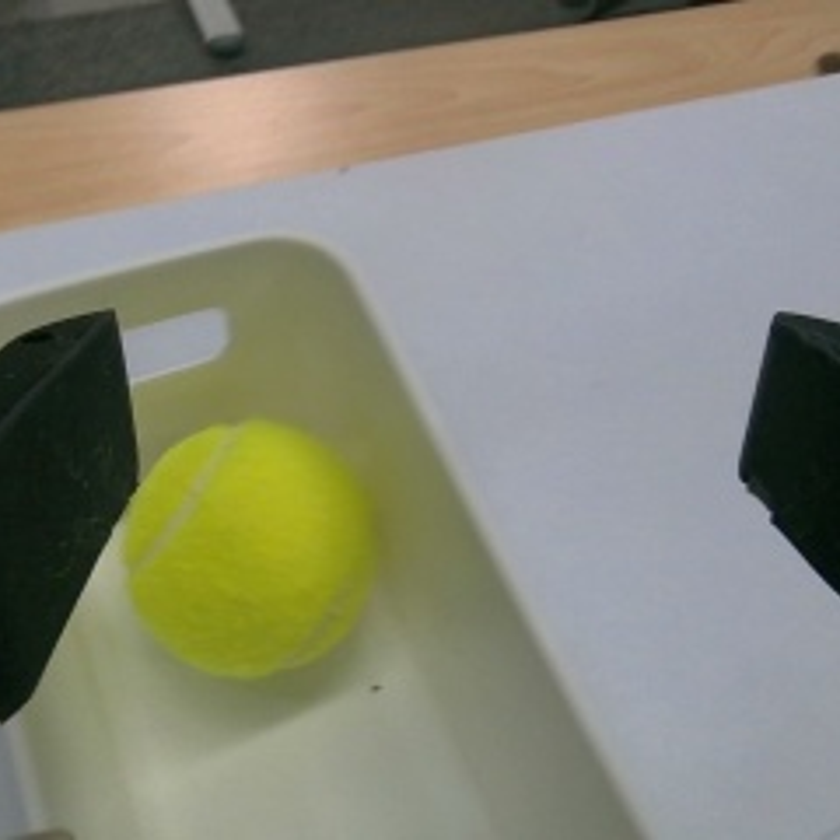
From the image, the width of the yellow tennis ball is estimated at 6 cm.
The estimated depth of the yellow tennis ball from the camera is 18 cm.
